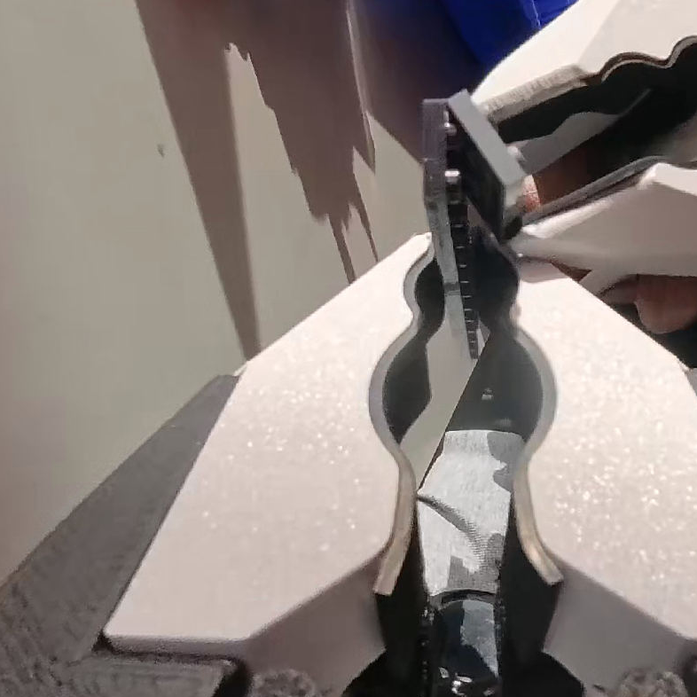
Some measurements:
Seen from the camera, the black plate @ [458, 243] lies further off than the point at [255, 621] by about 46 mm.
Between the point at [687, 282] and the point at [192, 419], the object deeper in the scene is the point at [687, 282].
Looking at the point at [545, 182] and the point at [575, 576], the camera sits closer to the point at [575, 576].
From the look of it, the point at [172, 122] is 166 mm from the camera.
